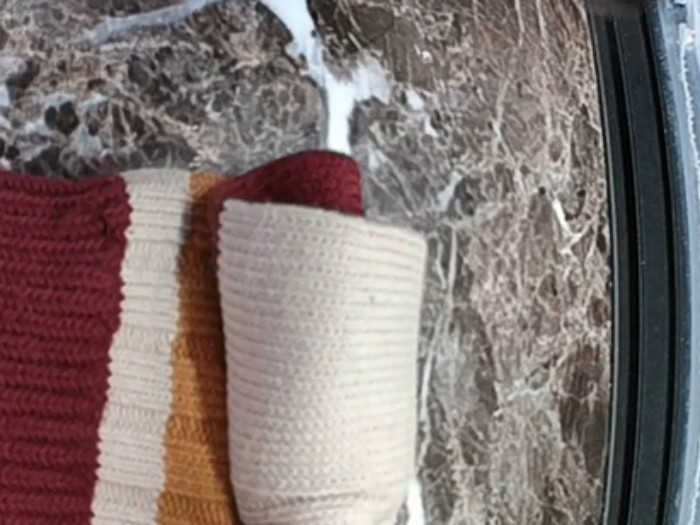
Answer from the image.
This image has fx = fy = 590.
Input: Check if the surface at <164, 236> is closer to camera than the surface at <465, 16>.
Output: Yes
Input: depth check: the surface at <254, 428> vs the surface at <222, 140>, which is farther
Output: Out of the surface at <254, 428> and the surface at <222, 140>, the one further from the camera is the surface at <222, 140>.
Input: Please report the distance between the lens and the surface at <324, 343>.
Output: Looking through the camera, the surface at <324, 343> is about 8.1 cm away.
